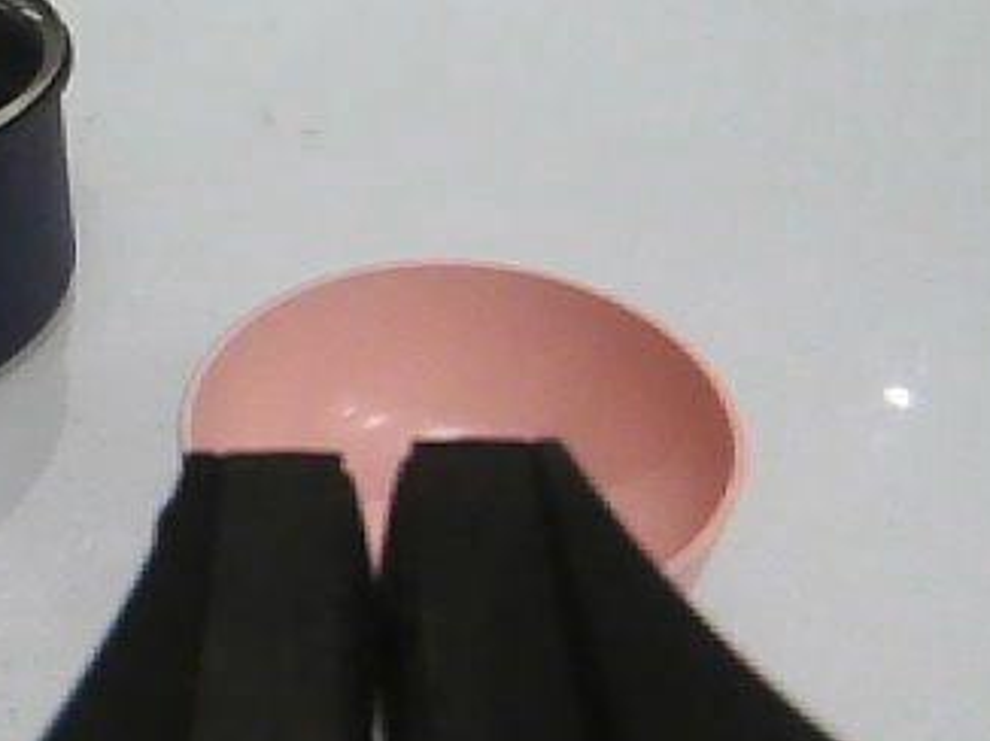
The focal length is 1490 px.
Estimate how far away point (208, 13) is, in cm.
71.2
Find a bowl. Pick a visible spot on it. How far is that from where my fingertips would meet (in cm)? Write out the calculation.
Where the fingertips would meet: at (378, 560), depth: about 11.7 cm
Bowl: at (393, 353), depth: about 41.5 cm
Ahead = object depth - fingertip depth = 41.5 - 11.7 = 29.8 cm
Right of the fingertips: about 1.2 cm
Down from the fingertips: about 2.5 cm
Straight-line distance = sqrt(ahead^2 + right^2 + down^2) = sqrt(29.8^2 + 1.2^2 + 2.5^2) = 29.9 cm
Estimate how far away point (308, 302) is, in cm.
40.5
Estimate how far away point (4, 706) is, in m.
0.356
